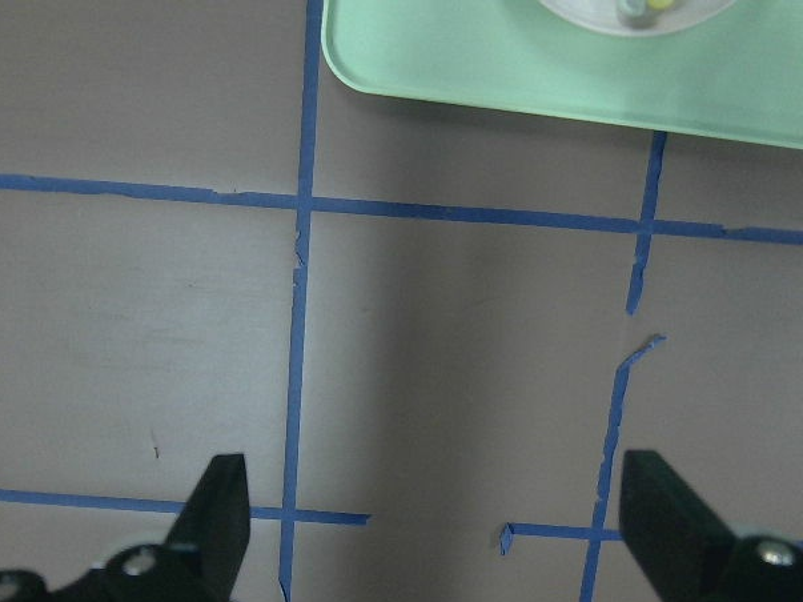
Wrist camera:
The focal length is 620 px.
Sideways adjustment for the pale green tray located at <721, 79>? right: 20.1 cm
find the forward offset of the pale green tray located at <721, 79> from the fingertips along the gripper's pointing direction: 28.9 cm
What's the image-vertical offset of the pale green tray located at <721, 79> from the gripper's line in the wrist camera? up: 14.0 cm
